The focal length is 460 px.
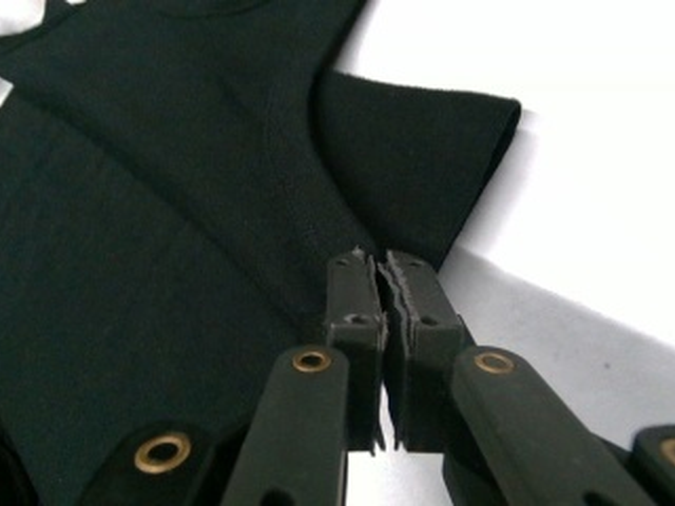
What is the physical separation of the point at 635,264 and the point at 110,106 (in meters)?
0.246

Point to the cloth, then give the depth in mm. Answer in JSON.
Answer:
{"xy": [144, 211], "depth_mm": 200}

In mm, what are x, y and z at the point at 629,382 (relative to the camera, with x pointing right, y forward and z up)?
(63, 99, -28)

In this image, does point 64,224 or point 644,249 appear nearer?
point 644,249

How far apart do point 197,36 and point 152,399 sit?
174 millimetres

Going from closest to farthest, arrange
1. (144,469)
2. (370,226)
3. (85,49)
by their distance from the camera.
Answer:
1. (144,469)
2. (370,226)
3. (85,49)

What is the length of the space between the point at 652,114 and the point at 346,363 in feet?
0.347

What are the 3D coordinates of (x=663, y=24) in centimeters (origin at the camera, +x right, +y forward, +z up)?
(8.8, 12.4, 6.2)

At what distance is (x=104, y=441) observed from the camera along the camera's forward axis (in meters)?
0.164

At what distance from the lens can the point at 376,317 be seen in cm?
7.9

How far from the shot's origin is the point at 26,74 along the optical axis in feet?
1.017

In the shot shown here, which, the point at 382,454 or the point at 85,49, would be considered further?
the point at 85,49

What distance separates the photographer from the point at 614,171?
11.7cm

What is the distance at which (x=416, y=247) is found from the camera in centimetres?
11.6

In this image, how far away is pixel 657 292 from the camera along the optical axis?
103 millimetres

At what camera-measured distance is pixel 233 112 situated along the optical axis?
0.189 m

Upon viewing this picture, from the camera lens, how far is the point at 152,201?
200mm

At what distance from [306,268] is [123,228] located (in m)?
0.117
